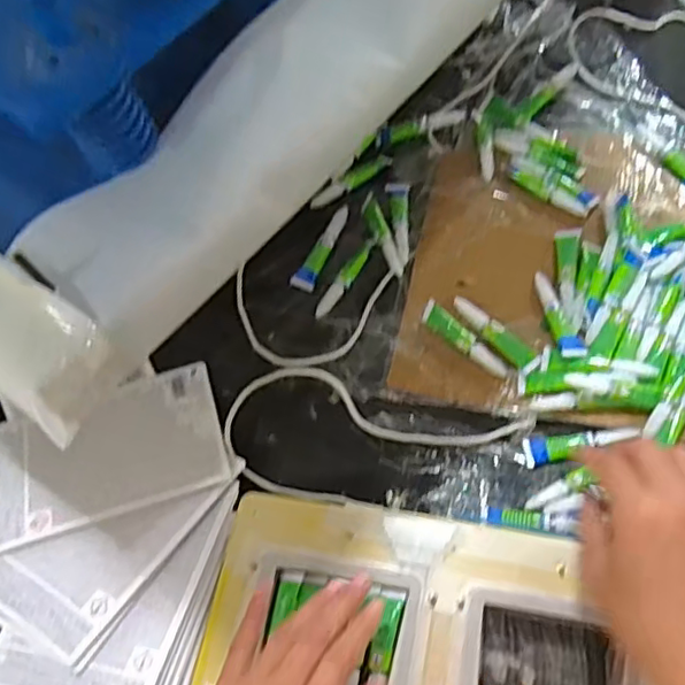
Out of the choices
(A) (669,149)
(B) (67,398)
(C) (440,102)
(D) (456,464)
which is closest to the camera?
(B) (67,398)

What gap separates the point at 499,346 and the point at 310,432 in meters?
0.158

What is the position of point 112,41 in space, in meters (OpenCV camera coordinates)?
(-0.124, -0.162, 0.402)

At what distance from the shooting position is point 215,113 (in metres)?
0.441

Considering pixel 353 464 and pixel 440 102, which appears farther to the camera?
pixel 440 102

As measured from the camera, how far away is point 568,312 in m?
0.525

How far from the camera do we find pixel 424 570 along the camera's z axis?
42.7cm

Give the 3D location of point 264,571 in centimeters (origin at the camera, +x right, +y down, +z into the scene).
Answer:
(-5.0, 15.0, 44.4)

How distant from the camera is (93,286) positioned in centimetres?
40.7

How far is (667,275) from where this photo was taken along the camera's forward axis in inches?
20.35

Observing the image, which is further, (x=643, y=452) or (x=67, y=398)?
(x=67, y=398)

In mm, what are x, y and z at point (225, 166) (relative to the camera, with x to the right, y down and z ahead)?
(-69, -105, 434)

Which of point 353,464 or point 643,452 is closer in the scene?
point 643,452

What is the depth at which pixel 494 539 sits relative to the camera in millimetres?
431

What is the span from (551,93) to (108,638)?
22.46 inches

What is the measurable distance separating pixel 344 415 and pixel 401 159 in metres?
0.249

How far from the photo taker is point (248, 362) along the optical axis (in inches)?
21.66

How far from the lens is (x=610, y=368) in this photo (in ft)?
1.629

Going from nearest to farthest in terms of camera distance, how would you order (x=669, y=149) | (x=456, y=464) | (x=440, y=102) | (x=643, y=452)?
(x=643, y=452) → (x=456, y=464) → (x=669, y=149) → (x=440, y=102)

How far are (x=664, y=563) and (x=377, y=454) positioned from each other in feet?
0.770

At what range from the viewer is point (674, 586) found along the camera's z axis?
313 mm

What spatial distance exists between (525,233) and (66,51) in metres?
0.350

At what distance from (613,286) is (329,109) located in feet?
0.799
